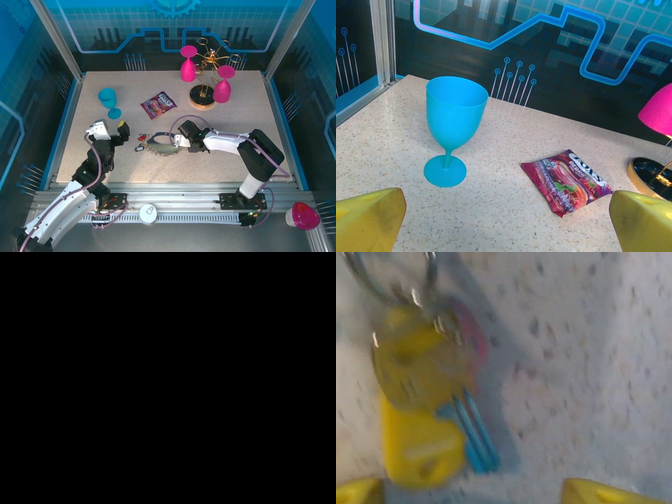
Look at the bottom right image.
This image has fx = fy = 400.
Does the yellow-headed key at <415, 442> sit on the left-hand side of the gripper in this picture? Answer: Yes.
